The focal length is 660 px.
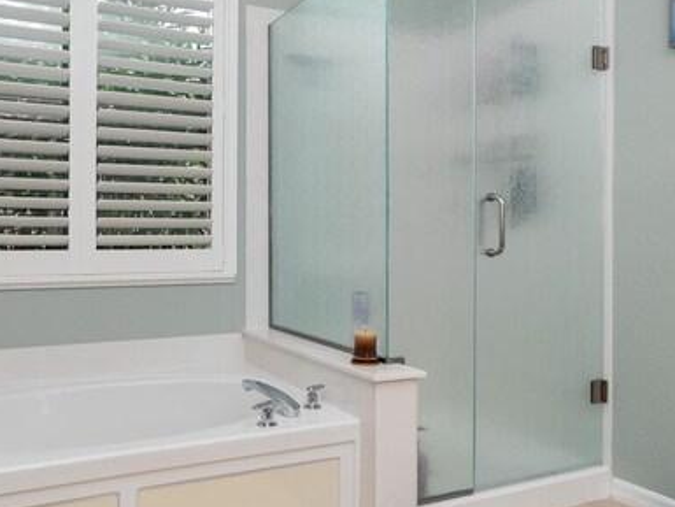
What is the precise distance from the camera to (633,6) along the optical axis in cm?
264

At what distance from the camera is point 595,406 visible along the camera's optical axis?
2.78 metres

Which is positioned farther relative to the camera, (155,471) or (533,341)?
(533,341)

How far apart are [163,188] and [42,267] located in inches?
22.9

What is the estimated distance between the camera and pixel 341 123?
2480 mm

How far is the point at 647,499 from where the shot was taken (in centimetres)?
261

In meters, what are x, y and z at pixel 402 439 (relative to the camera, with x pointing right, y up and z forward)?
(0.20, -0.59, 2.14)

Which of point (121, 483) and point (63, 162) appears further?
point (63, 162)

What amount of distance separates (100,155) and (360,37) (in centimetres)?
114

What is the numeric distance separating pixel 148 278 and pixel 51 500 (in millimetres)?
1201

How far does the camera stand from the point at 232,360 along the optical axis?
298 cm

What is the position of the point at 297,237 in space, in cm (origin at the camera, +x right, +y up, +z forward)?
(-17, 7, 282)

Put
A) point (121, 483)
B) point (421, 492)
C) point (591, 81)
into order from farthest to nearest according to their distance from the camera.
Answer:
point (591, 81) → point (421, 492) → point (121, 483)

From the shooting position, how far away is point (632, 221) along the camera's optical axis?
2.66m

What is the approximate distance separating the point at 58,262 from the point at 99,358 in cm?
44

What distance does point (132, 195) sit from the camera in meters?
2.72

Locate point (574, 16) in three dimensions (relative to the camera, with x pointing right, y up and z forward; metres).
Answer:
(0.94, 0.94, 2.69)

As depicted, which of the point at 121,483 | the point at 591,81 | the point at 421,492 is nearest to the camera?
the point at 121,483

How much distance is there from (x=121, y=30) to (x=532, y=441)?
2.30 m

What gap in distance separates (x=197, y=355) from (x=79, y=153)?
994 millimetres

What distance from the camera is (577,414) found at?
274cm

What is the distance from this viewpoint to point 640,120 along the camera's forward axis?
8.59ft

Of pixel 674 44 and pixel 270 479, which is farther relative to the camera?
pixel 674 44
